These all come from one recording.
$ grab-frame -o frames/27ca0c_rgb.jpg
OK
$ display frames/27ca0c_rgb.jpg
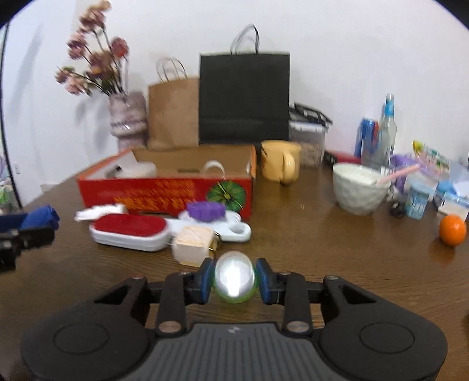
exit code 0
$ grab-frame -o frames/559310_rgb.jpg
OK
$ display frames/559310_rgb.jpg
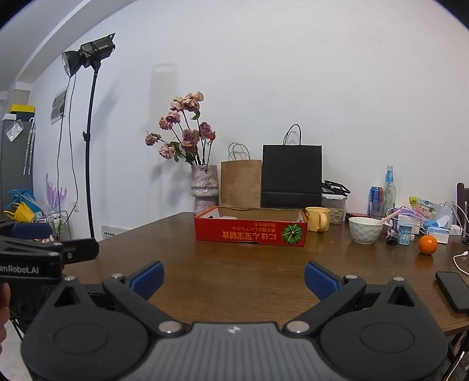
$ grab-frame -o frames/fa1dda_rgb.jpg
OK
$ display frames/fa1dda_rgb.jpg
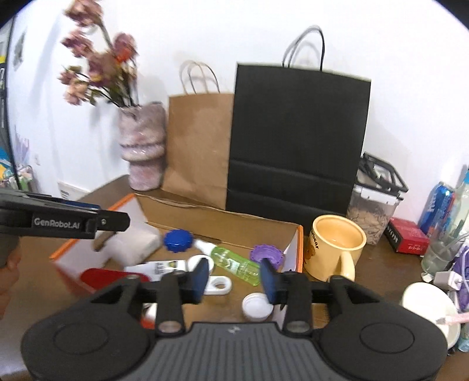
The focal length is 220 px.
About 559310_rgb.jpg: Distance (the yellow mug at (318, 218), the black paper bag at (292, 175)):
22.9 centimeters.
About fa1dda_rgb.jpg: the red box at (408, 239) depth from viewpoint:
36.2 centimeters.
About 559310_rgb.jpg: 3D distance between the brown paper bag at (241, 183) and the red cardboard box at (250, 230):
41.9 centimeters.
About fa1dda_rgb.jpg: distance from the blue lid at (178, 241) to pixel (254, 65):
35.3 centimeters.
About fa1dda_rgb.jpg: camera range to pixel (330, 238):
36.9 centimeters.
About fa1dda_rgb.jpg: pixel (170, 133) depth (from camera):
53.8 centimeters.
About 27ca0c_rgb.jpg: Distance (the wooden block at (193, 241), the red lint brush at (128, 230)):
10.0 centimeters.
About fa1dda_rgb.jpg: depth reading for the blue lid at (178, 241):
37.5 centimeters.
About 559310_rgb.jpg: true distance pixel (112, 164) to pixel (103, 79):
73.2 centimeters.
